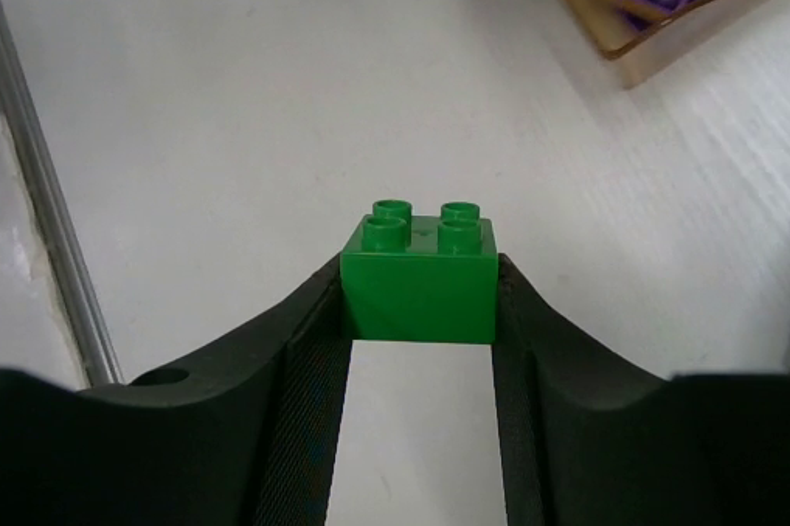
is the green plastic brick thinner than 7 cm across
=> yes
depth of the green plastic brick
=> 12.3 cm
